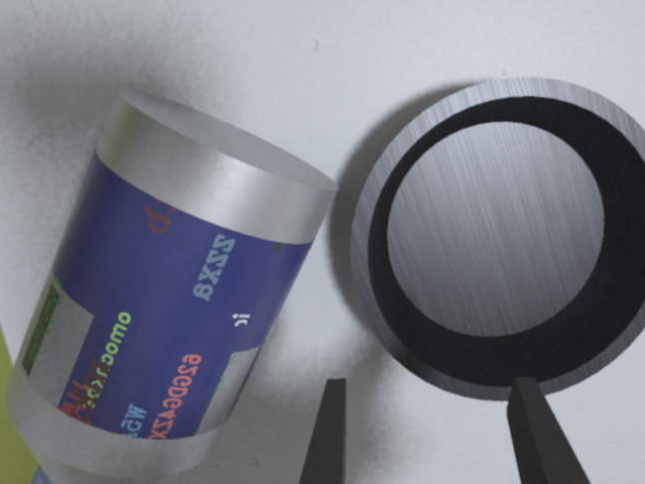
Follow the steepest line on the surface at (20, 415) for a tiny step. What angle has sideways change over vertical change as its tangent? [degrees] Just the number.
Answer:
53
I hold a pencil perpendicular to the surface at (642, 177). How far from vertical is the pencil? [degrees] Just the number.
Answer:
81
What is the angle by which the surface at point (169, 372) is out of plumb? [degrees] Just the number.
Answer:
67
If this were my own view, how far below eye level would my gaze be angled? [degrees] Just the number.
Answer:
76
